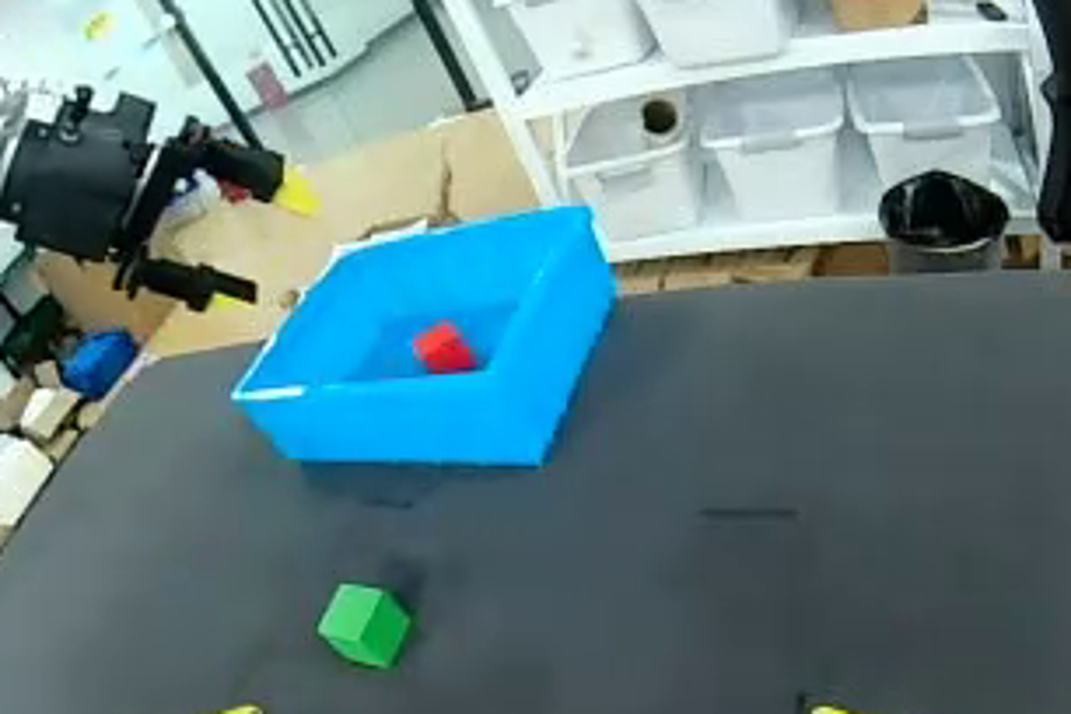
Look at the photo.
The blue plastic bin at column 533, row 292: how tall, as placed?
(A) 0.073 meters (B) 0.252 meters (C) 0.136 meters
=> (A)
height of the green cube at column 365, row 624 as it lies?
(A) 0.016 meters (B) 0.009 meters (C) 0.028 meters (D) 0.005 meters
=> (C)
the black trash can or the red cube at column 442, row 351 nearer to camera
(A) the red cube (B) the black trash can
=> (A)
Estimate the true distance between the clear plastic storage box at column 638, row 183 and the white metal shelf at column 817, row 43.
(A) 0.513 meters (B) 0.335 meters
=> (A)
